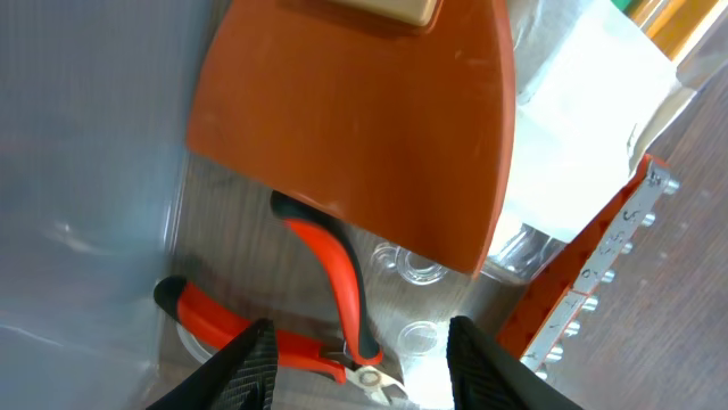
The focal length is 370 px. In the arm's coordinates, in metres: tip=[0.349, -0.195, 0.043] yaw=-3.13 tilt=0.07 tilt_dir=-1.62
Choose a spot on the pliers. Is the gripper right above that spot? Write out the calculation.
Pliers: pixel (208, 320)
Spot straight below the gripper: (362, 241)
Offset right in the picture ≈ -0.058 m
Offset up in the picture ≈ -0.026 m
Picture right, in the arm's axes = (cos(yaw), sin(yaw)) = (cos(-3.13), sin(-3.13)) = (-1.000, -0.012)
Picture up, in the arm's axes = (-sin(yaw), cos(yaw)) = (0.012, -1.000)
Move = offset right · picture right + offset up · picture up = -0.058 · (-1.000, -0.012) + (-0.026) · (0.012, -1.000) = (0.058, 0.027) m
Goal = tip + move = (0.349, -0.195) + (0.058, 0.027) = (0.407, -0.168) m
Length of the move = √(0.058² + 0.027²) = 0.064 m
Lined up (within 0.02 m)? 0.064 ≥ 0.02, so no
